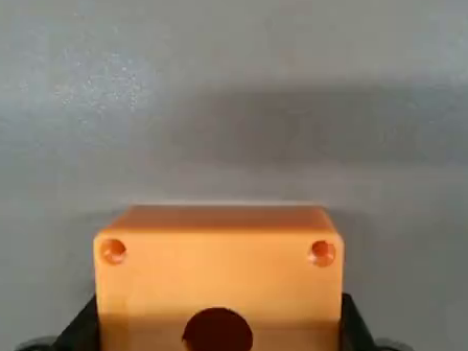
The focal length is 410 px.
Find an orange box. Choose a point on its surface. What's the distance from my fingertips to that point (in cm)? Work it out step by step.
Where the fingertips would meet: at (225, 303), depth ≈ 15.6 cm
Orange box: at (218, 297), depth ≈ 12.2 cm
Forward = object depth − fingertip depth = 12.2 − 15.6 = -3.4 cm
Right of the fingertips ≈ 0.0 cm
Down from the fingertips ≈ -1.3 cm
Distance = √(forward² + right² + down²) = √((-3.4)² + 0.0² + (-1.3)²) = 3.6 cm
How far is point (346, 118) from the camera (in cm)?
14.8
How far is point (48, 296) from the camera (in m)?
0.160
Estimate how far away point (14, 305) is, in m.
0.160
